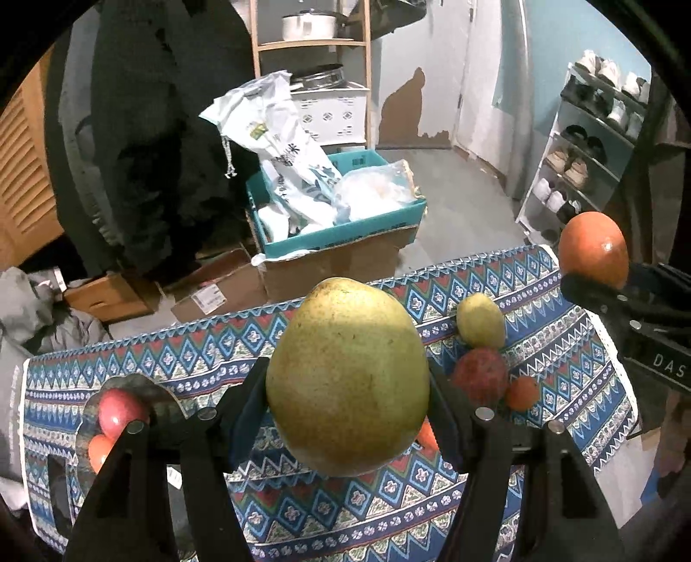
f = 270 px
1. Work out how far the surface at (376,93) is from the camera's viewpoint.
Seen from the camera, the surface at (376,93) lies at a depth of 83.8 cm.
2. Quick one: depth of the surface at (417,483)?
In camera coordinates, the surface at (417,483) has a depth of 22.2 cm.
3. At what distance from the camera does the surface at (381,103) appear?
The distance between the lens and the surface at (381,103) is 127.1 cm.
4. the surface at (134,349) further from lens than the surface at (452,219)
Reply YES or NO.
NO
